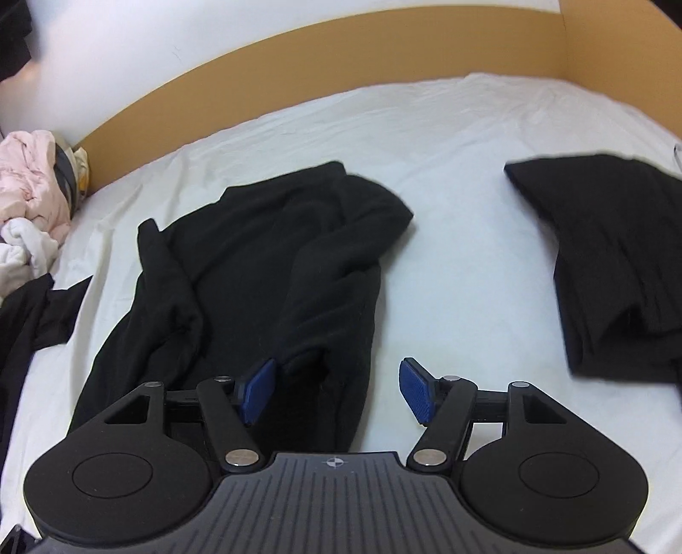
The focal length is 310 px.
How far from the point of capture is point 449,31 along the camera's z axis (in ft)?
1.793

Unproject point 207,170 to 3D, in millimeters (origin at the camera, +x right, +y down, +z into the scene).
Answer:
(-263, -246, 590)

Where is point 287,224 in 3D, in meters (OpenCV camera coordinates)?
(-0.051, -0.068, 0.331)

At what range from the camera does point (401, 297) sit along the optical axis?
0.815ft

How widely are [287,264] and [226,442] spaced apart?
0.780 feet

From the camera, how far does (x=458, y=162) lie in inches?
14.59

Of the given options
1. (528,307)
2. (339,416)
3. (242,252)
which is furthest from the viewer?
(242,252)

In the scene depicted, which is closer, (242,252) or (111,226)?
(242,252)

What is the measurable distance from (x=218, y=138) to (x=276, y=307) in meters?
0.697

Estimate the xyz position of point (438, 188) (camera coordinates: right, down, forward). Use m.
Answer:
(0.115, -0.116, 0.340)

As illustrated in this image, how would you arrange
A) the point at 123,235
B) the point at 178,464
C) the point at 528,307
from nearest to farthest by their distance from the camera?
the point at 178,464, the point at 528,307, the point at 123,235

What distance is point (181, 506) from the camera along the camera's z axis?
40mm

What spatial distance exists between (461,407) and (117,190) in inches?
41.65

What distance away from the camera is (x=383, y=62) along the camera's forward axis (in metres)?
0.636

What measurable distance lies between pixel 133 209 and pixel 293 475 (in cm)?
72.4

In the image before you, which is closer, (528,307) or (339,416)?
(339,416)

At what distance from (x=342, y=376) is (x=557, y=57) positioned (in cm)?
94.2

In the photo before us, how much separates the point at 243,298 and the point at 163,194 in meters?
0.459

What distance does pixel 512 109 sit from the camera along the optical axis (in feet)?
1.564

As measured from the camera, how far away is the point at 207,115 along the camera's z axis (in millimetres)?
770

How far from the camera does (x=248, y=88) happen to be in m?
0.712

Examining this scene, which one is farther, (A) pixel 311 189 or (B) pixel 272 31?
(B) pixel 272 31

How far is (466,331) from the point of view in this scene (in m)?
0.213
